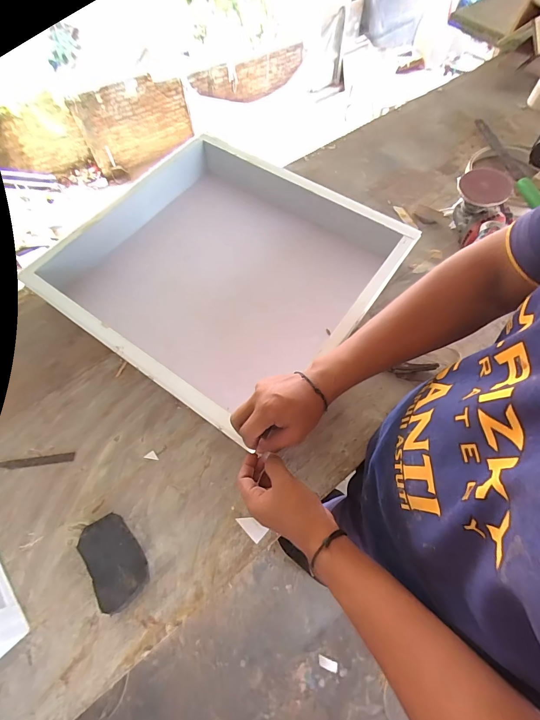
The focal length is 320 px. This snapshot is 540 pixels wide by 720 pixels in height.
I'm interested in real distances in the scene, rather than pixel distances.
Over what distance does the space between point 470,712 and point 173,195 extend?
76.2 cm

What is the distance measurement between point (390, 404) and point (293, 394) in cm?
21.7

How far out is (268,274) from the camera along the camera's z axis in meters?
0.62

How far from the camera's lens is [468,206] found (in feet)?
1.99

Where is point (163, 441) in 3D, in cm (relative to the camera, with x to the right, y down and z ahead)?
(-16.6, 12.6, 50.2)

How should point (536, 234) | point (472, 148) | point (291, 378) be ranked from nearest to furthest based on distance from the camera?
1. point (536, 234)
2. point (291, 378)
3. point (472, 148)

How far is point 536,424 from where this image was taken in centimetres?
19.7

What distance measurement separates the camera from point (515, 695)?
0.23 meters

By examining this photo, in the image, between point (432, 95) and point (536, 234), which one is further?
point (432, 95)

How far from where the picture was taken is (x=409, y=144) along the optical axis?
2.535ft

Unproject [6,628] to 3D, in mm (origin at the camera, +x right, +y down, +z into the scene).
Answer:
(-307, 312, 376)

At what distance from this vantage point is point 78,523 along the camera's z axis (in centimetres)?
45.1

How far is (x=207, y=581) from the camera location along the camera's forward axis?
16.30 inches

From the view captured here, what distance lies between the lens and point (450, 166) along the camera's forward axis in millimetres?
764

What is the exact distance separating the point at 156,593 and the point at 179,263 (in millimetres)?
520

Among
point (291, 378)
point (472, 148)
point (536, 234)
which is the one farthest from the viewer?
point (472, 148)

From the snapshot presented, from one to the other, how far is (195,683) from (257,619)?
28.3 cm

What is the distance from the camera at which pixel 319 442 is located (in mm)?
487

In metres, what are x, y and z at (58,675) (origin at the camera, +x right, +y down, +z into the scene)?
(-0.251, 0.374, 0.382)

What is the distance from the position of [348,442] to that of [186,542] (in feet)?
0.87

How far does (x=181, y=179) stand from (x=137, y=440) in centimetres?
47.2

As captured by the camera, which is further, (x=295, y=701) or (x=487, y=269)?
(x=295, y=701)

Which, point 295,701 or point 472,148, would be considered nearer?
point 472,148
